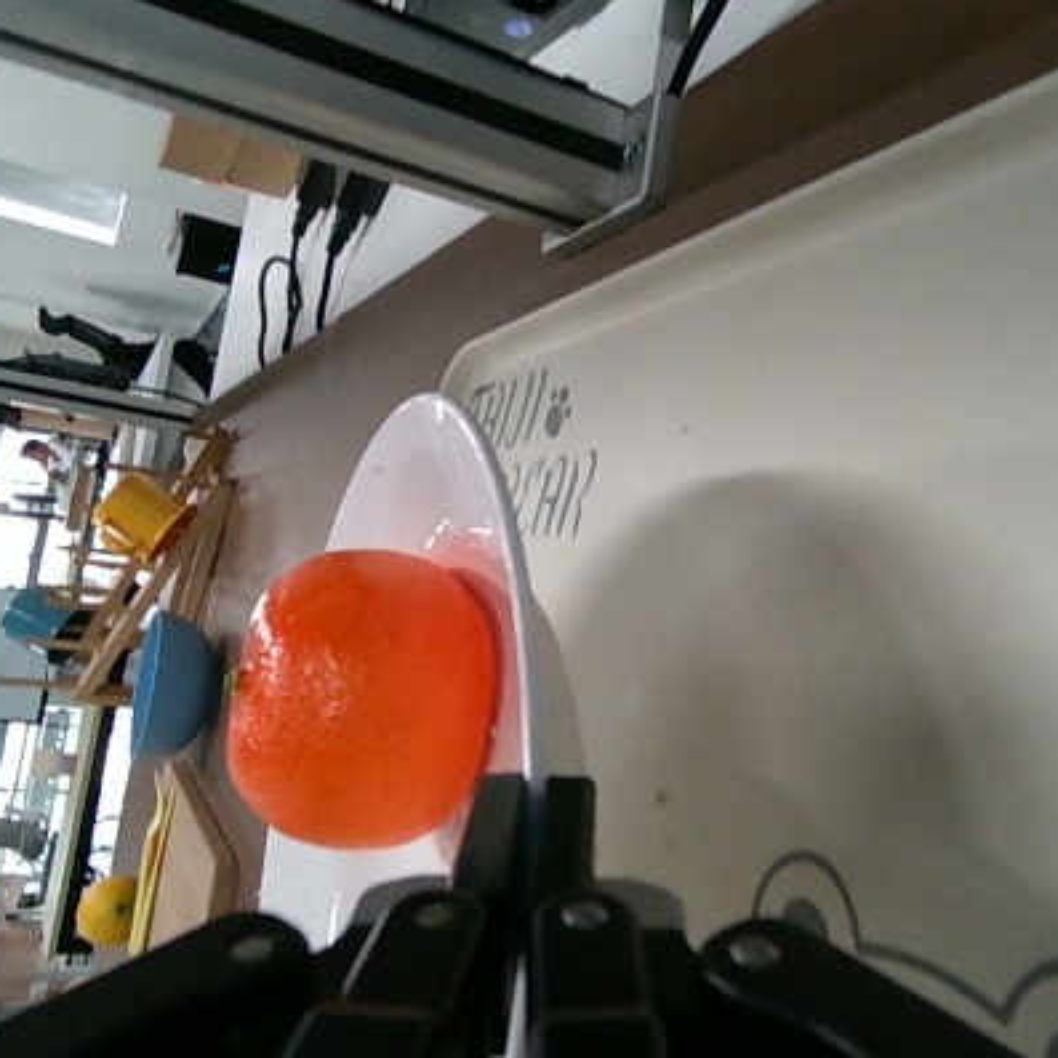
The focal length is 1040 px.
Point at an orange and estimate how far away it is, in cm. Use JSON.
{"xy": [363, 712], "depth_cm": 22.3}
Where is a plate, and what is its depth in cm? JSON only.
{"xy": [427, 494], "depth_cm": 26.5}
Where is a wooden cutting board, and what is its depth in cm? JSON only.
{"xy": [195, 872], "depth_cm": 76.3}
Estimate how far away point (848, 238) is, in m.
0.249
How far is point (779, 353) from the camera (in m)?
0.266
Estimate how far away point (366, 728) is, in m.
0.223
